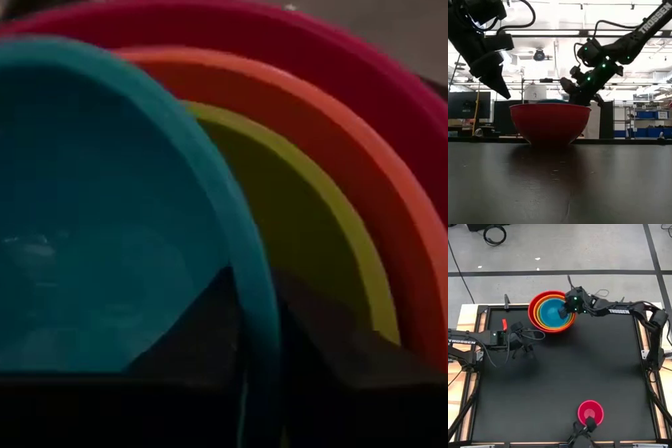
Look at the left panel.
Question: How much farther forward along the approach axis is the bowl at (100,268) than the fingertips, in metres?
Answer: 0.030

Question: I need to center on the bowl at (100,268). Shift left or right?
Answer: left

